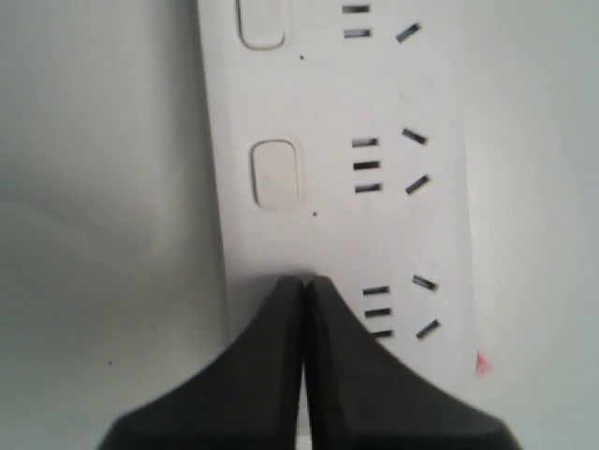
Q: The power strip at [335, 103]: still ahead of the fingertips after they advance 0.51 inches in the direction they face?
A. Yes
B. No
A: A.
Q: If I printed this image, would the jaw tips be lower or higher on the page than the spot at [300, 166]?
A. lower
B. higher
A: A.
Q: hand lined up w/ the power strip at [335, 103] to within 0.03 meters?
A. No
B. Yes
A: A.
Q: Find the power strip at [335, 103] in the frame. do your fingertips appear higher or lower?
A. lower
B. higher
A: A.
